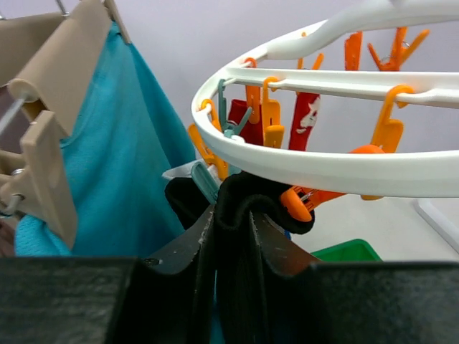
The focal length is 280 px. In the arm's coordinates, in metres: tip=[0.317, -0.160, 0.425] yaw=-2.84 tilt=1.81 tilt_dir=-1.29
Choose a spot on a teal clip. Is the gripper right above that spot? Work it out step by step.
Teal clip: at (201, 177)
Going straight down, the gripper lands at: (230, 208)
Error right in the picture ≈ -0.019 m
Error up in the picture ≈ 0.037 m
Picture right, in the arm's axes = (cos(yaw), sin(yaw)) = (cos(-2.84), sin(-2.84)) = (-0.955, -0.297)
Picture up, in the arm's axes = (-sin(yaw), cos(yaw)) = (0.297, -0.955)
Move = error right × picture right + error up × picture up = -0.019 × (-0.955, -0.297) + 0.037 × (0.297, -0.955) = (0.029, -0.030) m
Target = tip + move = (0.317, -0.160) + (0.029, -0.030) = (0.346, -0.190) m
Distance to move = √(0.029² + (-0.030)²) = 0.042 m
Lined up (within 0.02 m)? 0.042 ≥ 0.02, so no
